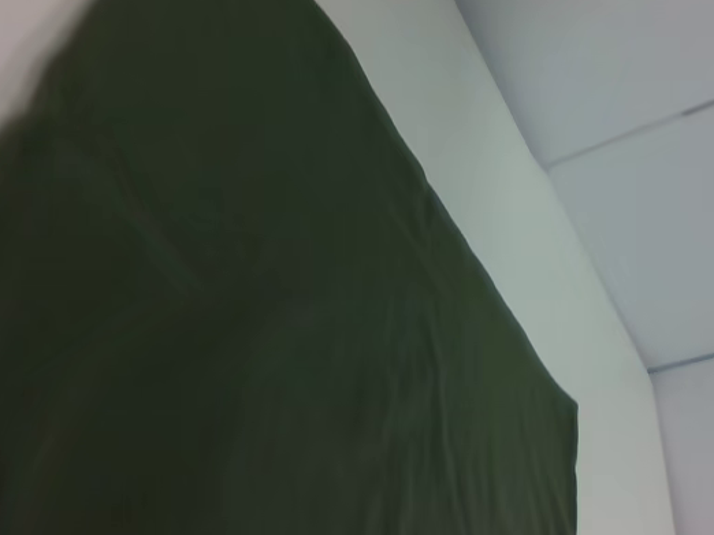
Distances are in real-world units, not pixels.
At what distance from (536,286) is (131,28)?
0.501 m

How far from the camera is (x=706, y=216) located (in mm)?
915

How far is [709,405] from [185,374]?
876 mm

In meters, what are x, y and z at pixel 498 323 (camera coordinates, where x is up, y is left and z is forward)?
(-0.042, -0.106, 0.623)

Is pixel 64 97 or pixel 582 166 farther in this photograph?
pixel 582 166

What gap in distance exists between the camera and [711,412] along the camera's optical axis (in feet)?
3.295

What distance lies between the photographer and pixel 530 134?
2.876 ft

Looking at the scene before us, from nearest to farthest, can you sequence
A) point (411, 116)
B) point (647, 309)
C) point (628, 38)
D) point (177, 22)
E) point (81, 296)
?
point (81, 296) → point (177, 22) → point (411, 116) → point (628, 38) → point (647, 309)

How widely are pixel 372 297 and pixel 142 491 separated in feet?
0.686

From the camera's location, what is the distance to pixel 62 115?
28.6 centimetres

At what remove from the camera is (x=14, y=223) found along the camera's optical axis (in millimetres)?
252

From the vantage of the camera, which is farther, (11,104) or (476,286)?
(476,286)

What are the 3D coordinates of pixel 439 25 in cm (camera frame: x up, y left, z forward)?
(21.2, -7.2, 73.6)

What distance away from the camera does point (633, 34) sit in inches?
31.19

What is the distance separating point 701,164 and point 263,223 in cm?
64.7

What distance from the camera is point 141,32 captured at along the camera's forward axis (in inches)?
13.38

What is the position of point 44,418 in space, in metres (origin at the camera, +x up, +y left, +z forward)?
(-0.043, 0.089, 0.239)

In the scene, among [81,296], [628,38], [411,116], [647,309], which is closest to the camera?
[81,296]

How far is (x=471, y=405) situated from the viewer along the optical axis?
525mm

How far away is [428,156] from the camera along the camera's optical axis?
1.979 ft

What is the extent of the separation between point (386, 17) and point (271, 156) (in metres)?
0.261

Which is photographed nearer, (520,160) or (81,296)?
(81,296)

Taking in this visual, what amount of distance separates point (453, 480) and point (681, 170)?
55.1cm
